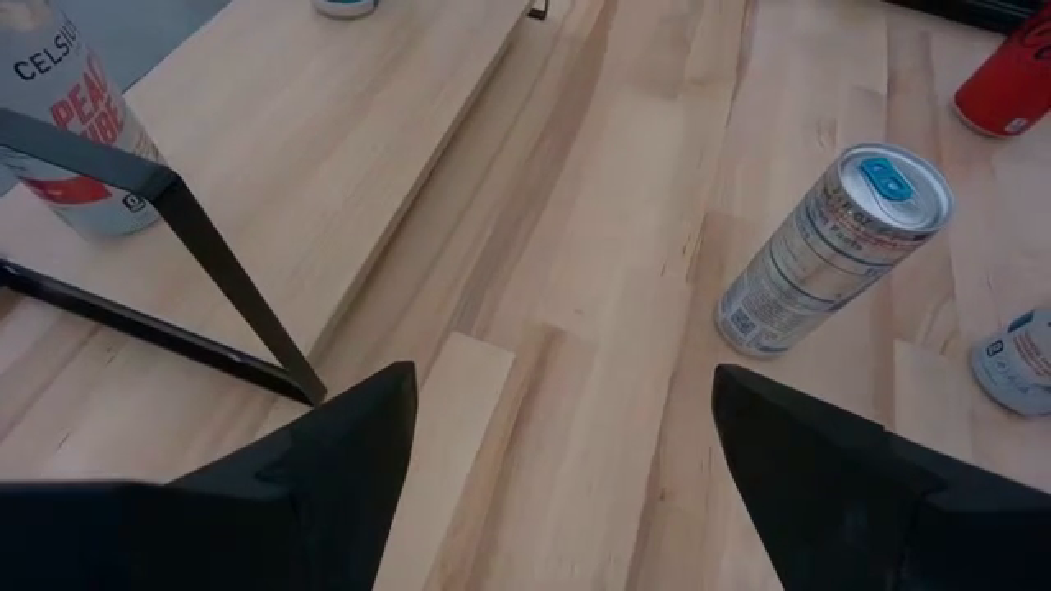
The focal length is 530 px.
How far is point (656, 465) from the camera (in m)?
0.30
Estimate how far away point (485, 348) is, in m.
0.32
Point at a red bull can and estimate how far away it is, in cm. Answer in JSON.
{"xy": [877, 206], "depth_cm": 23.0}
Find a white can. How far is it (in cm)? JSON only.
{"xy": [1012, 353], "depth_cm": 32.2}
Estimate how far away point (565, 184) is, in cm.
39.6
